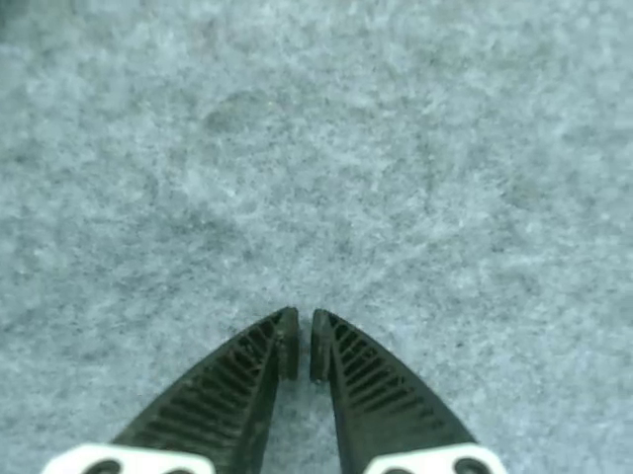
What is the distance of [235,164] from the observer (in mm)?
117

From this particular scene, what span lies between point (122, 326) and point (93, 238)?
2.4 cm

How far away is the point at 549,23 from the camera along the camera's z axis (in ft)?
0.396

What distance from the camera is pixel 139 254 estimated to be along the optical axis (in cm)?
11.7

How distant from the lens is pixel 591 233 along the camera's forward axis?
123 mm

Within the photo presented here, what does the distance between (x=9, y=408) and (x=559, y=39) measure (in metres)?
0.176

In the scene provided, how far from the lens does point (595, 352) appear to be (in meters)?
0.125

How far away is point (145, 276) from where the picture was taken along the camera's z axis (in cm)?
11.7

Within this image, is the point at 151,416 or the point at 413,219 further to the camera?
the point at 413,219

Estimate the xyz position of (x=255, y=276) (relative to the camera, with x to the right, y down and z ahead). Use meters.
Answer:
(-0.019, 0.010, 0.119)

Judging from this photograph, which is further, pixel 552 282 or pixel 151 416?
pixel 552 282

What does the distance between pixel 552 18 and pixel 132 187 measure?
12.1 centimetres

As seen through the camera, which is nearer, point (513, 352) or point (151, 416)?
point (151, 416)

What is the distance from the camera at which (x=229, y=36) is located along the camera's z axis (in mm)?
116

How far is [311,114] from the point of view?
0.118m

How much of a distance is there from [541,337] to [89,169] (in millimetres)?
129

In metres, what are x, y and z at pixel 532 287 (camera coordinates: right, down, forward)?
(0.056, 0.014, 0.123)

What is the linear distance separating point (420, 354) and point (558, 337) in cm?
3.9

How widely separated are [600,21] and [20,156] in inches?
6.24

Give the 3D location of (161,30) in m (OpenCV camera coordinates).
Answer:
(-0.043, -0.054, 0.115)

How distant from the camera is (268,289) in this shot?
0.392 feet
